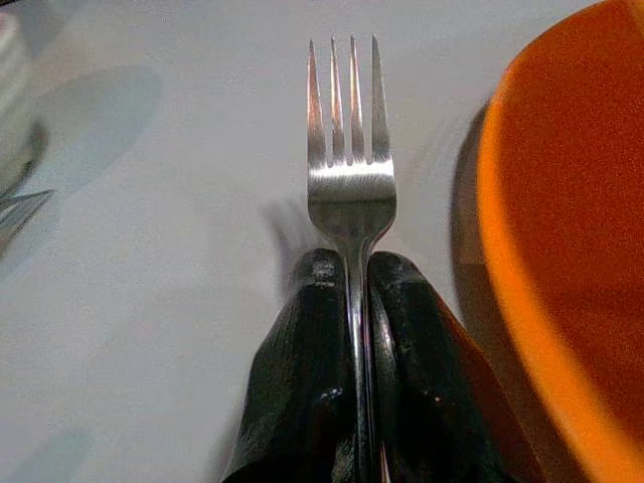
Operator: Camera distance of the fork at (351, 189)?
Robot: 4.6 inches
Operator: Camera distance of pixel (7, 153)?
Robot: 8.8 inches
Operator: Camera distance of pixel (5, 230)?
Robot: 7.8 inches
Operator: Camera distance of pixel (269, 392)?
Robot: 2.4 inches
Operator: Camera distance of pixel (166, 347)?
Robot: 5.2 inches
